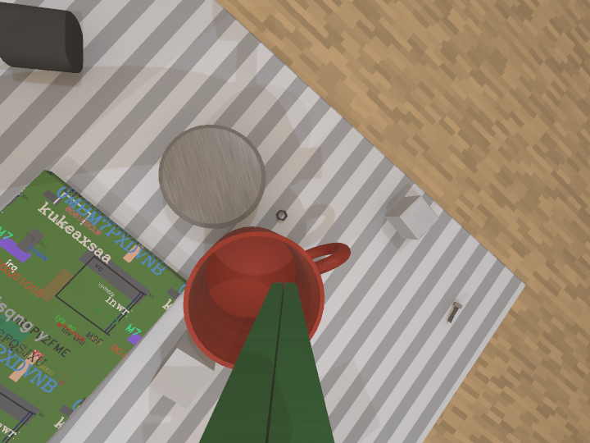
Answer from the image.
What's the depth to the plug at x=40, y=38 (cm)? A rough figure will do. ~21 cm
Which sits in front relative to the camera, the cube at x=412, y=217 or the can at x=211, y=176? The can
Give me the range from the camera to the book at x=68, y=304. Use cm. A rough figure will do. ~23 cm
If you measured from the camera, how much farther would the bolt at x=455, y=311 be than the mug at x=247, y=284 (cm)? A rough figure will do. ~4 cm
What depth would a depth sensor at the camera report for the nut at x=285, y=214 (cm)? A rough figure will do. ~27 cm
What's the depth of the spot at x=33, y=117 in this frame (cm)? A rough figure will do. ~23 cm
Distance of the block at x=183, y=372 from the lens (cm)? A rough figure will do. ~22 cm
